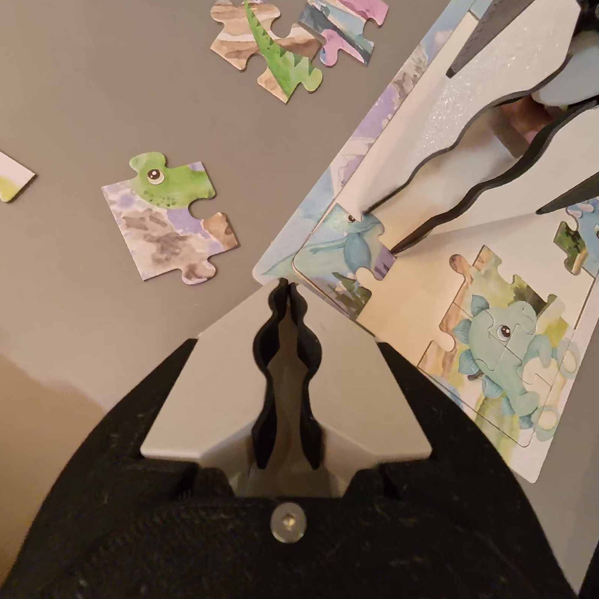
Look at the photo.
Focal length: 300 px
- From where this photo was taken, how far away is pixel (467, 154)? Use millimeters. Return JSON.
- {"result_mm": 205}
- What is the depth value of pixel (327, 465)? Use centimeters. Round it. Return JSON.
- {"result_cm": 7}
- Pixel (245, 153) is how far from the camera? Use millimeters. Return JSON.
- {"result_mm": 161}
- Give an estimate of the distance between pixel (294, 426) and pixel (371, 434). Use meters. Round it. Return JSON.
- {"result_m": 0.09}
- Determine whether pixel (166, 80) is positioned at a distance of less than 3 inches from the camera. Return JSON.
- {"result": false}
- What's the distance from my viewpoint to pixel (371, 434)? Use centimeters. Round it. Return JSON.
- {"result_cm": 7}
